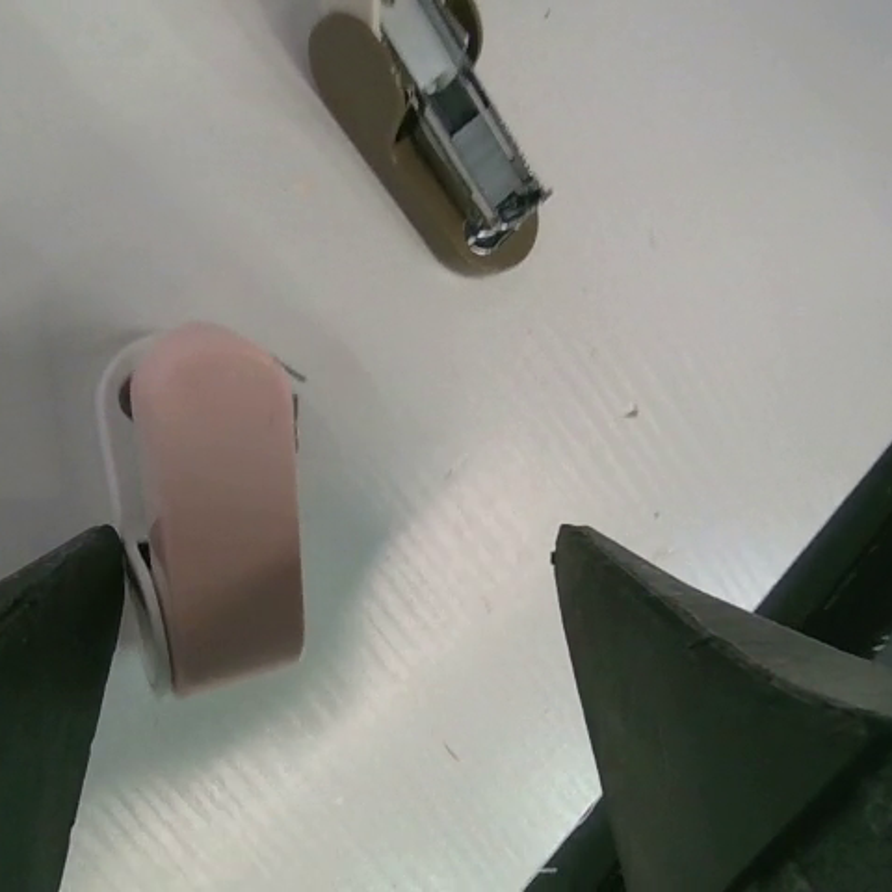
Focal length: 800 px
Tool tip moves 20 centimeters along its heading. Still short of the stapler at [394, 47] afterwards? No
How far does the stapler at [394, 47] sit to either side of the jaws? Right 11 millimeters
